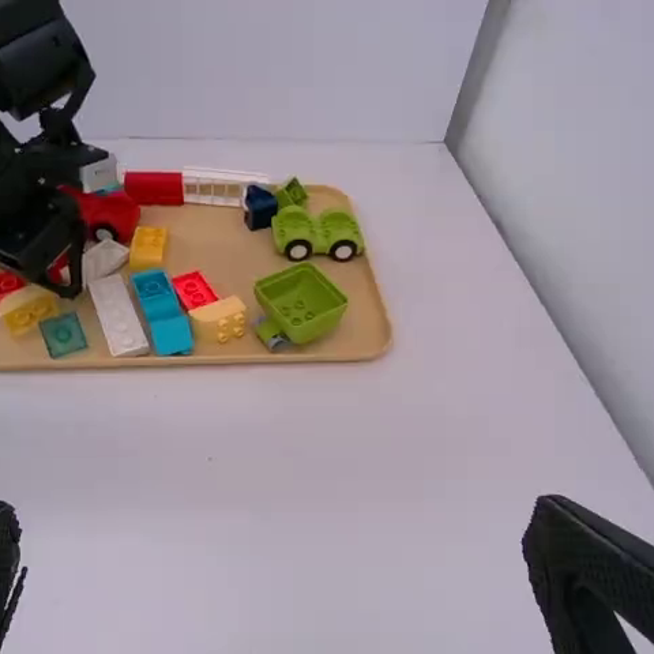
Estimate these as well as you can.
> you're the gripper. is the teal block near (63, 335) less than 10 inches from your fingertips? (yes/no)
No
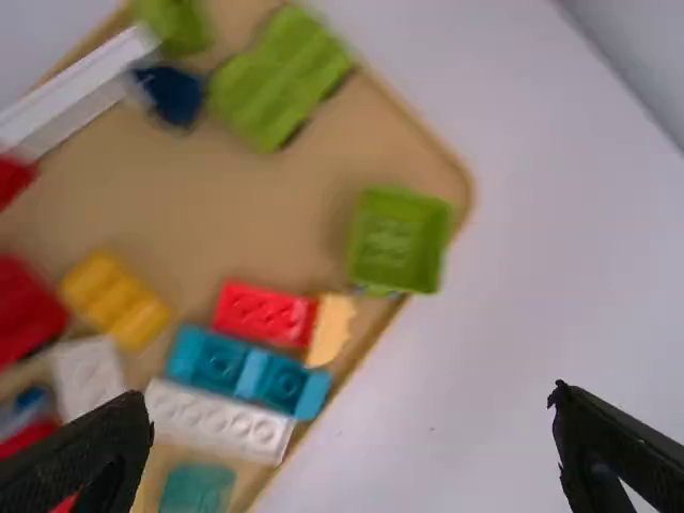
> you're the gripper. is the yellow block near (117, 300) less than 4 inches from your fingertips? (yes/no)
No
